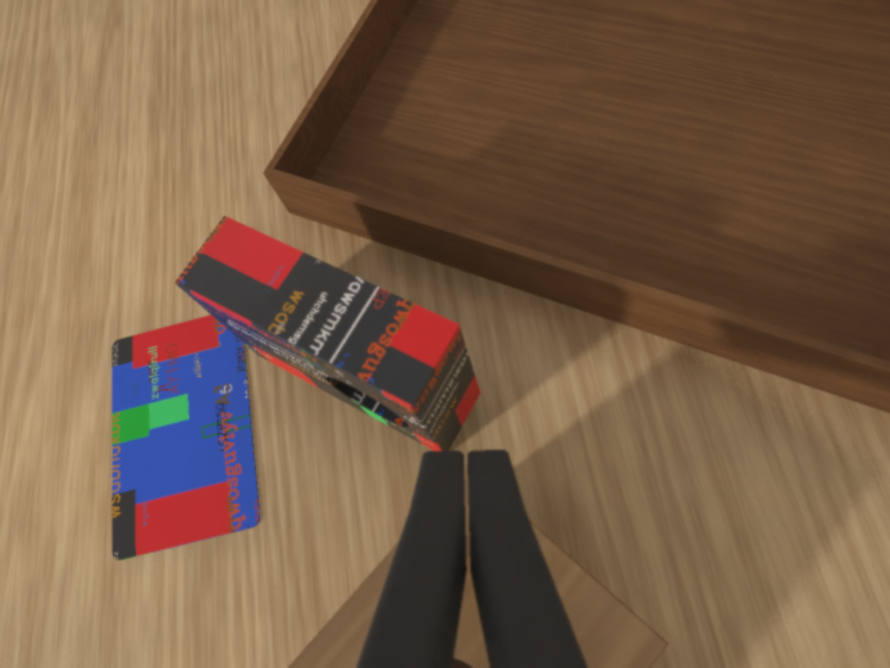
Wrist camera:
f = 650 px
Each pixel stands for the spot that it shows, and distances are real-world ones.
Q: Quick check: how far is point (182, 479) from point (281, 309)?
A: Approx. 9.1 centimetres.
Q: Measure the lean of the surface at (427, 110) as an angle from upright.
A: Approx. 90 degrees.
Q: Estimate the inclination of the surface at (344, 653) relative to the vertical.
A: Approx. 90 degrees.
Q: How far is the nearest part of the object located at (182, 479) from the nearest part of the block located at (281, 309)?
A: Approx. 0.6 centimetres.
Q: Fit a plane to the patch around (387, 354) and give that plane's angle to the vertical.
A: Approx. 90 degrees.
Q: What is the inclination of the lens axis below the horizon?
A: Approx. 66 degrees.
